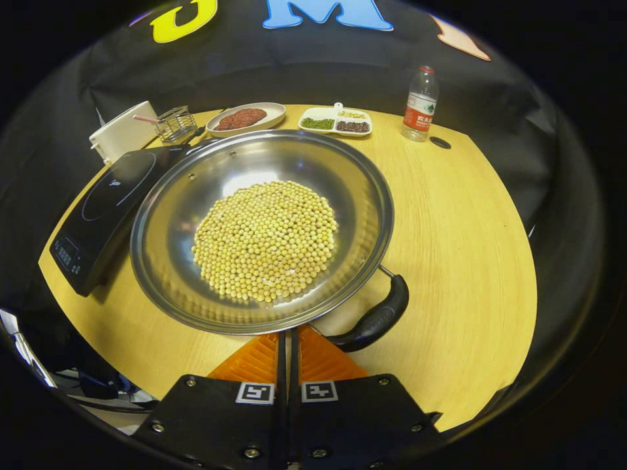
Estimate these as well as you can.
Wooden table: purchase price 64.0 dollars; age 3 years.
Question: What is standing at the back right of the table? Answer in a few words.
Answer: a plastic bottle

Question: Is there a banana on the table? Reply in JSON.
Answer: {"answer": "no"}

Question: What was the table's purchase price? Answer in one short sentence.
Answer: The table's purchase price was 64.0 dollars.

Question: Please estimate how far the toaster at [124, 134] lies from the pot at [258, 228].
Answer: 586 mm

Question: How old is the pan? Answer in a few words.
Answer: can't tell from the photo

